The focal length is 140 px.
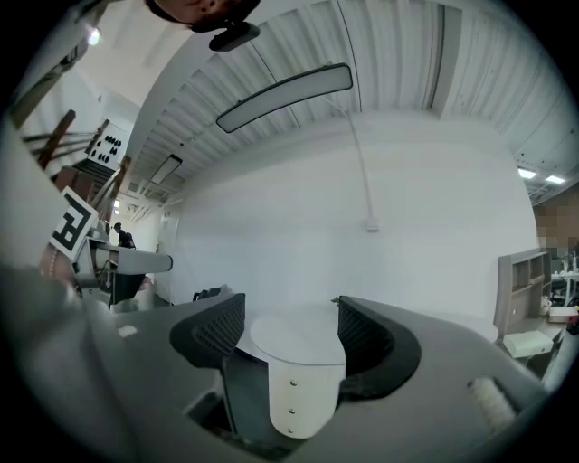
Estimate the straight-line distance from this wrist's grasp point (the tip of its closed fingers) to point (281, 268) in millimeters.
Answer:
1003

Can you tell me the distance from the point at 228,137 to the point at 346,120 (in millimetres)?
1444

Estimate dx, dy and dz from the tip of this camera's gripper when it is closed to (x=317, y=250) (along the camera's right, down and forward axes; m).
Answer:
(0.188, 0.104, 0.882)

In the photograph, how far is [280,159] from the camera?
4.406 ft

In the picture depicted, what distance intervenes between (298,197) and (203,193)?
5.313 ft

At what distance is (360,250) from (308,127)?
1375 mm

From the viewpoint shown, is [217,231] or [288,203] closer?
[288,203]

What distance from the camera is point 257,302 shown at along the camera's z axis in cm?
109.4

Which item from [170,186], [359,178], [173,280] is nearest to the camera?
[359,178]

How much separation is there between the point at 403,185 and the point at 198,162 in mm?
2787

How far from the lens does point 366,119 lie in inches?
40.93

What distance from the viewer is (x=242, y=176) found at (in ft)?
5.00

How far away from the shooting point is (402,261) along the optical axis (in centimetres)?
73.9

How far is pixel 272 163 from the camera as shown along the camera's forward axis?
1.37 metres

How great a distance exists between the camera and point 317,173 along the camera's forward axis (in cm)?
113.0

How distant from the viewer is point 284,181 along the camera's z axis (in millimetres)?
1251

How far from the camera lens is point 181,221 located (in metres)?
2.02

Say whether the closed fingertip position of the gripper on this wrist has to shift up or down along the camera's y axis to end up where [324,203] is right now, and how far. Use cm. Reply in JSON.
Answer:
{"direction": "up", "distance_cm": 25.6}

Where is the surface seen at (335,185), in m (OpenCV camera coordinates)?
(0.342, -0.353, 1.039)

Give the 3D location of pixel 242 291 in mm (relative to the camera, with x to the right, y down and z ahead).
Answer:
(-480, 589, 1183)

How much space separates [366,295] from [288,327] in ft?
1.83

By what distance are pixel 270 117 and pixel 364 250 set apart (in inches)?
63.57

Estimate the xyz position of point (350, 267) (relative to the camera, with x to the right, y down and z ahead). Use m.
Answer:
(0.396, 0.257, 0.871)

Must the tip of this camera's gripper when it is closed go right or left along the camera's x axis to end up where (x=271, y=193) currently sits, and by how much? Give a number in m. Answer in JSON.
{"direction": "left", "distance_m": 0.193}

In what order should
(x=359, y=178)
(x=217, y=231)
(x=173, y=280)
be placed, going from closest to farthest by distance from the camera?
(x=359, y=178)
(x=217, y=231)
(x=173, y=280)

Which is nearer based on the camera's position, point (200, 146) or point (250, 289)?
point (250, 289)

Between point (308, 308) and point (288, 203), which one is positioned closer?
point (308, 308)
